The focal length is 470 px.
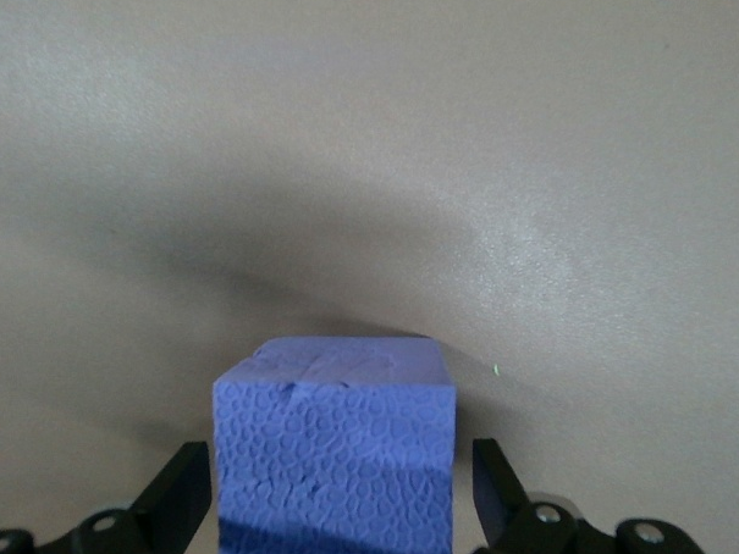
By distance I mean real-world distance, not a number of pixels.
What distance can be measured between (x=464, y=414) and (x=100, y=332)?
0.134 m

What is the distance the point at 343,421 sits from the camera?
4.36 inches

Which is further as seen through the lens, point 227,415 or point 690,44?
point 690,44

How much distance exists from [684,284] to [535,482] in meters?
0.086

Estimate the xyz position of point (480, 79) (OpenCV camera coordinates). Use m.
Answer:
(0.037, -0.066, 0.157)

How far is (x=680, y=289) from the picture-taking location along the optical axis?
6.26 inches

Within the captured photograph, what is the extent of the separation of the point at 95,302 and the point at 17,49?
92 millimetres

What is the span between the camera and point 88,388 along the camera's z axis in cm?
17.2

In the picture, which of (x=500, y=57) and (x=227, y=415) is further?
(x=500, y=57)

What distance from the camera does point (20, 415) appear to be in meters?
0.174

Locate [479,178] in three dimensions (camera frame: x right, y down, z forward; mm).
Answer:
(37, -33, 160)

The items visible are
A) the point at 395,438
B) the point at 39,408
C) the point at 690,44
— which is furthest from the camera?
the point at 39,408

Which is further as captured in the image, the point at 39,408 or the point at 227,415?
the point at 39,408

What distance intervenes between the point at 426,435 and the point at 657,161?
12.2cm

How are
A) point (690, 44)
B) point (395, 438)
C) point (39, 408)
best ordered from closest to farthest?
1. point (395, 438)
2. point (690, 44)
3. point (39, 408)

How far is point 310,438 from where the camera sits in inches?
4.39

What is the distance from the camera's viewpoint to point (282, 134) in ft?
0.532

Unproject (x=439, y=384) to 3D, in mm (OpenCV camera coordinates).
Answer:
(16, 25, 110)

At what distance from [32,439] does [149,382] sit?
2.00 inches

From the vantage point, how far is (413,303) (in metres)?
0.164

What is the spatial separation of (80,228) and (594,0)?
19.3 centimetres

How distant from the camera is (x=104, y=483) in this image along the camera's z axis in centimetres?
17.4

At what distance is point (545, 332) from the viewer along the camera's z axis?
0.532 feet
